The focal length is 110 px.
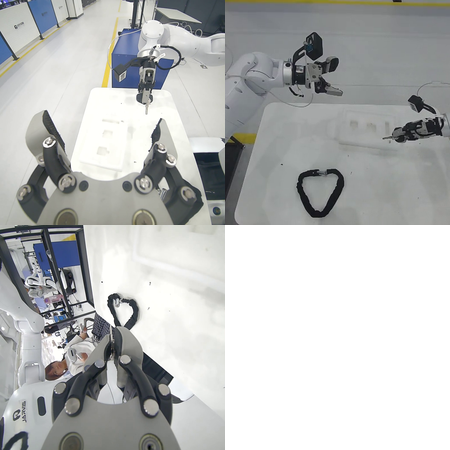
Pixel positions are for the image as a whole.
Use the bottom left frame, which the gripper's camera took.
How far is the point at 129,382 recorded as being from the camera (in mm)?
78

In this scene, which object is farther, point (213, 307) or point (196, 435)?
point (196, 435)

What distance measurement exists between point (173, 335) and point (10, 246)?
19.434 feet

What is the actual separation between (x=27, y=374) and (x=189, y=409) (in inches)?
58.83

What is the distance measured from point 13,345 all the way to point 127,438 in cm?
616.8

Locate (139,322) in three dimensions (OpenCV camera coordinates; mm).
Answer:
(110, -65, 435)

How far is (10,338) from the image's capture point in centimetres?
447.1

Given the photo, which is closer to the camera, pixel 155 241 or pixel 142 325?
pixel 155 241

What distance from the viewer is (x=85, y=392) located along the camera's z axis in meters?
0.066

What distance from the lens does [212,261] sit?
158 mm

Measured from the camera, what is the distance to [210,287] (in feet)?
0.653

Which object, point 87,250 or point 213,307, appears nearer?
point 213,307

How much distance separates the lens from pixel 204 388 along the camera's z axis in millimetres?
297

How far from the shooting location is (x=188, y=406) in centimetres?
104.0

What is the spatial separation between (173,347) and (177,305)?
13.9 cm

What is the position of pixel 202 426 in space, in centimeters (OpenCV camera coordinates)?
(101.6, 102.2, 105.4)

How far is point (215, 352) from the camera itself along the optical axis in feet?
0.788
